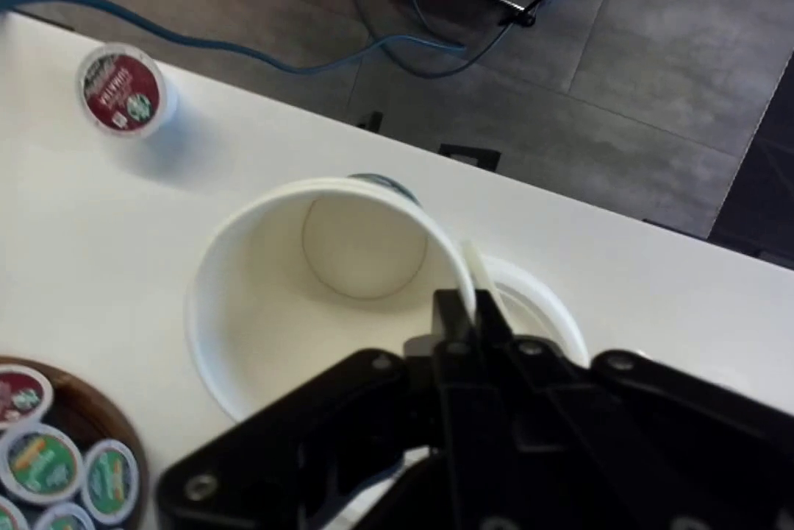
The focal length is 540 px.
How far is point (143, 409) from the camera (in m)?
0.389
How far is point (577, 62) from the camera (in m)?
1.181
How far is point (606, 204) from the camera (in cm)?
126.0
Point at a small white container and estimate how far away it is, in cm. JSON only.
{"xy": [128, 98], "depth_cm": 30.0}
